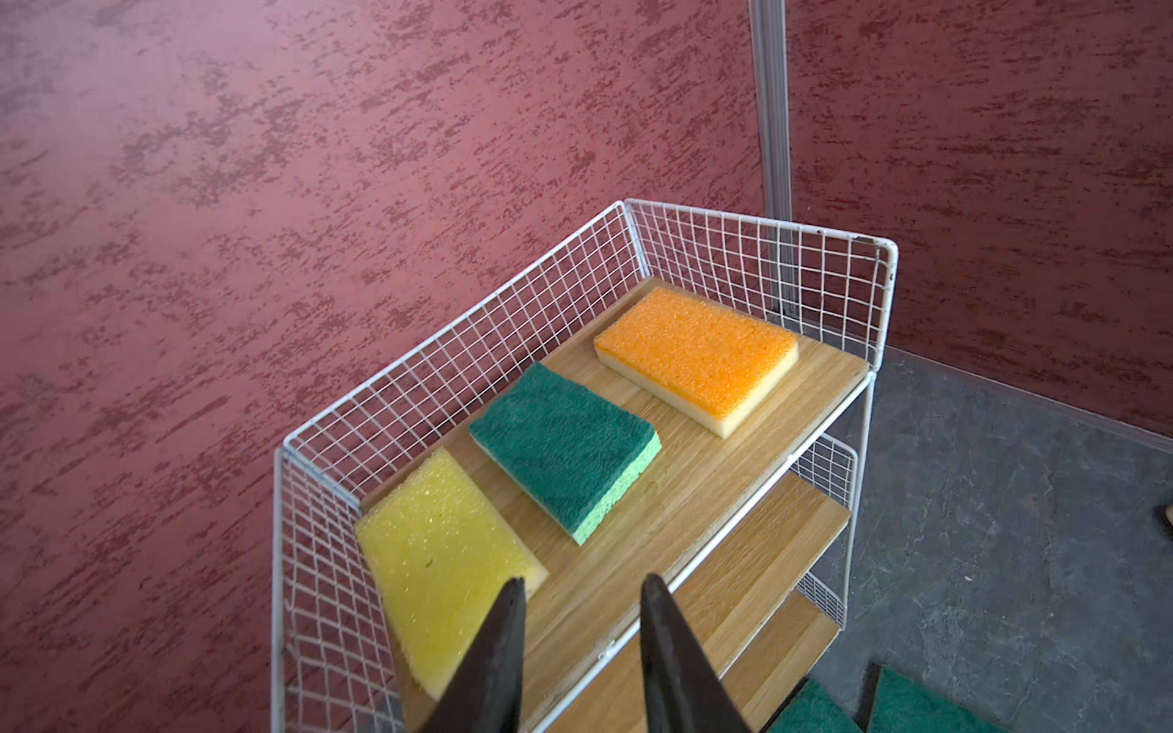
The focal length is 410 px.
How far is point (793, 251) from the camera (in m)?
0.81
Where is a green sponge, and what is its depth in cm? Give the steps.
Pixel: (572, 446)
Opposite edges: (523, 487), (608, 401)
Apparent size = sqrt((608 - 523)^2 + (487 - 401)^2) = 121 px
True size ≈ 6.8 cm
Depth = focal length * true size / apparent size = 410 * 6.8 / 121 = 23.0 cm
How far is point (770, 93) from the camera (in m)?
0.65
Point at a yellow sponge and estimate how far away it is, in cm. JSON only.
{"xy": [442, 548], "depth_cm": 22.0}
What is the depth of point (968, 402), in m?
0.61
